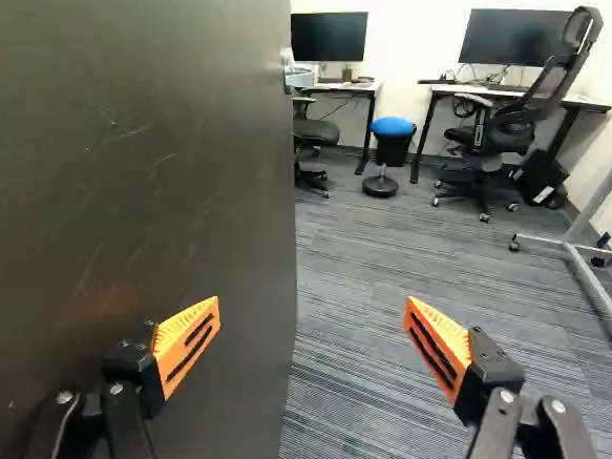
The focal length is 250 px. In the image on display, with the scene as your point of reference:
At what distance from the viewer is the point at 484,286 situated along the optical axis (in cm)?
135.1

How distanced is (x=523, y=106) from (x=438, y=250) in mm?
991

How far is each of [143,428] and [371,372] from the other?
1071 millimetres

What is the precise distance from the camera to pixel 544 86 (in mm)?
1475

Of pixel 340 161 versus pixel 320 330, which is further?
pixel 340 161

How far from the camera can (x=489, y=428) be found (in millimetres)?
84

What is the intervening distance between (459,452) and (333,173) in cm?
227.5

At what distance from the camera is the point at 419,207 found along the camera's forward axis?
2050mm

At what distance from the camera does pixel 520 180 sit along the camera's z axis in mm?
2316

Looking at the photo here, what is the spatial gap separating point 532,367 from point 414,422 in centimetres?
59.4

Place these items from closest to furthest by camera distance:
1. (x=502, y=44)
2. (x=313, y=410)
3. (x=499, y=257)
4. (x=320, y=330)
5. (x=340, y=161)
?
(x=313, y=410), (x=320, y=330), (x=499, y=257), (x=502, y=44), (x=340, y=161)

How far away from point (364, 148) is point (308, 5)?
4.662 ft

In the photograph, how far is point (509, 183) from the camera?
2440mm

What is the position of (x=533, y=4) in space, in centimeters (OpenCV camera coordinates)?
(182.0, -179.5, 203.5)

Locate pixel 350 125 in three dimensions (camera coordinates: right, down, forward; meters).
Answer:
(0.497, -1.171, 2.915)

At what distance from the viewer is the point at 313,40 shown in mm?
2452

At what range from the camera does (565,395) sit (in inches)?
34.72

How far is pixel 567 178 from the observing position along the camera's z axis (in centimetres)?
205.4

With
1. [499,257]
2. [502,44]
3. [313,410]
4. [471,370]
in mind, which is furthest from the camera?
[502,44]

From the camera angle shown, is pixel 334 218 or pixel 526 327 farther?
pixel 334 218

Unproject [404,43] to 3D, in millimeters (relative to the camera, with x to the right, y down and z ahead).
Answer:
(900, -1691, 2392)

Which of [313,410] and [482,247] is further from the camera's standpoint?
[482,247]

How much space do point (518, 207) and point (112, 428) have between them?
2.61m
